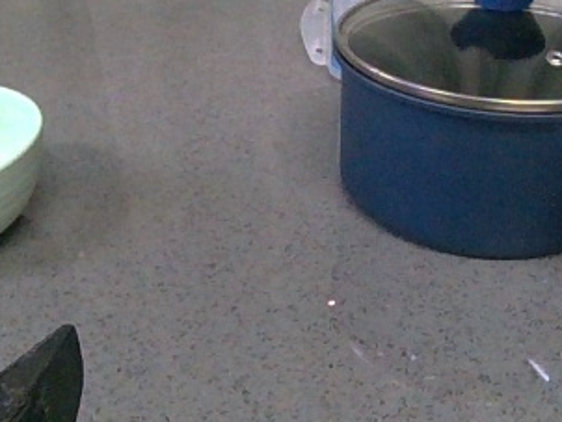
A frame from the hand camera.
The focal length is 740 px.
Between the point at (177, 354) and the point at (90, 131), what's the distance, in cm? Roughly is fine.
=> That's roughly 23 cm.
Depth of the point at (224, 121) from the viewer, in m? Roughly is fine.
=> 0.51 m from the camera.
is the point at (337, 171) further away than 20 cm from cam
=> yes
